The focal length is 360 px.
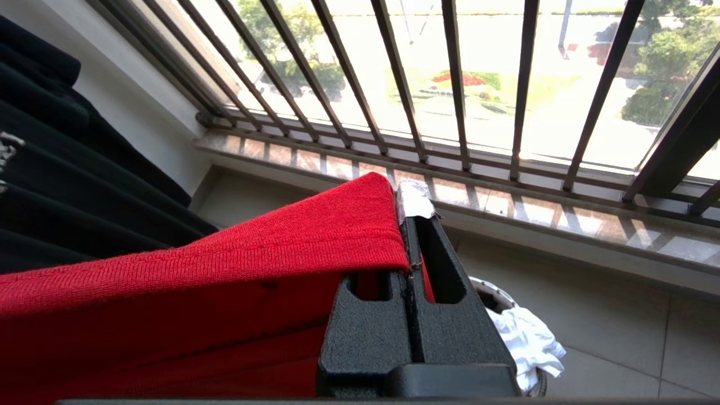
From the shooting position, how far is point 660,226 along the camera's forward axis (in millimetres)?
852

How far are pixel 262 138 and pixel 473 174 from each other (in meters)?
0.825

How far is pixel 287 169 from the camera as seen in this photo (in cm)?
138.5

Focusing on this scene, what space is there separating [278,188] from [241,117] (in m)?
0.363

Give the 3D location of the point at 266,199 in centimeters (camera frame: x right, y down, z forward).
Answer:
(-44.0, -2.1, 168.0)

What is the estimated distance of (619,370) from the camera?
3.210ft

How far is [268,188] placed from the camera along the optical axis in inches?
66.89

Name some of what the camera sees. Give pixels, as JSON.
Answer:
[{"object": "laundry basket", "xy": [494, 290]}]

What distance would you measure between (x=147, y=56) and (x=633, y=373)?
6.067ft

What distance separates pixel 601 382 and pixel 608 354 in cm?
7.9

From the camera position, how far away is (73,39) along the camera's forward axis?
3.852ft

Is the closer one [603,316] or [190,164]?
[603,316]

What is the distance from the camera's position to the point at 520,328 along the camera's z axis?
0.787 meters

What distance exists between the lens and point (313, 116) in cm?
125.2

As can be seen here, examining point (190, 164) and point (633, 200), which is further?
point (190, 164)

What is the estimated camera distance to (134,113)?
1.434 metres

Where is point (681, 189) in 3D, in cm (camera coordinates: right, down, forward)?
(73.6, -3.4, 82.4)
